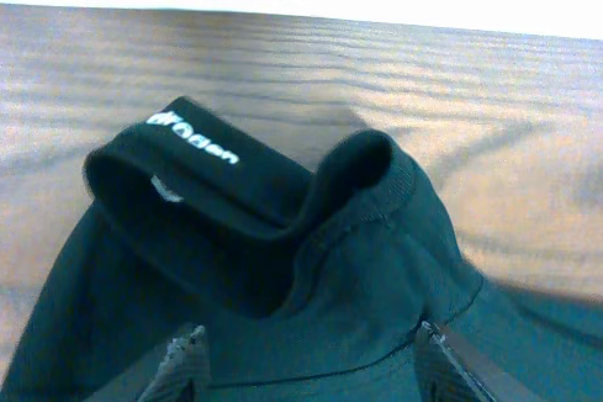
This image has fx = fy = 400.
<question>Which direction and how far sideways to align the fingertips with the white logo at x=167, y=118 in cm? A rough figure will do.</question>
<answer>left 6cm</answer>
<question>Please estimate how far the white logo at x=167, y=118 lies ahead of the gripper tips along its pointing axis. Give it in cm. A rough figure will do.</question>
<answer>approximately 8cm</answer>
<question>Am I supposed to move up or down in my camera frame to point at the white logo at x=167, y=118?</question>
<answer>up</answer>
